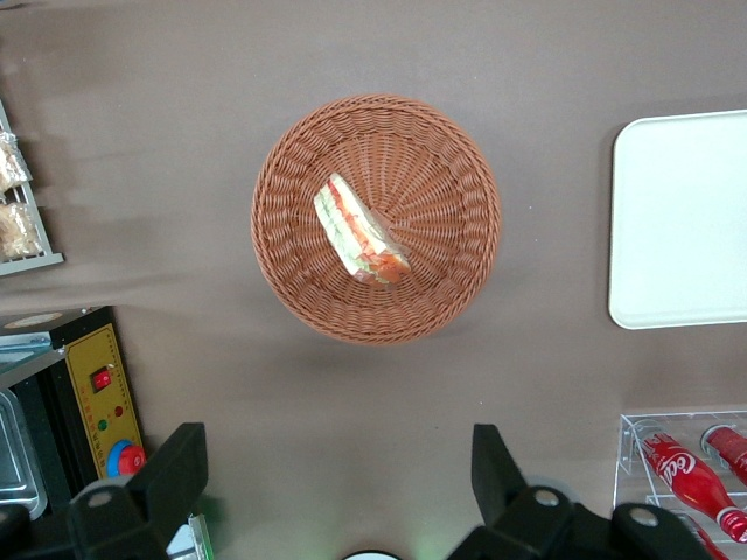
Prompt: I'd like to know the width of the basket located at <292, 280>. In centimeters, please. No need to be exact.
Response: 29 centimeters

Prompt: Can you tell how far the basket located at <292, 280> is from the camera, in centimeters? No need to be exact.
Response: 57 centimeters

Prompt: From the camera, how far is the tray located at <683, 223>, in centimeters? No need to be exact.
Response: 57 centimeters

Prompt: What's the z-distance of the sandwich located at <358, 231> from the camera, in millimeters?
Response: 485 millimeters

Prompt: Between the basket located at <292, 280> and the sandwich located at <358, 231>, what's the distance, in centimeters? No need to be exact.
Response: 13 centimeters

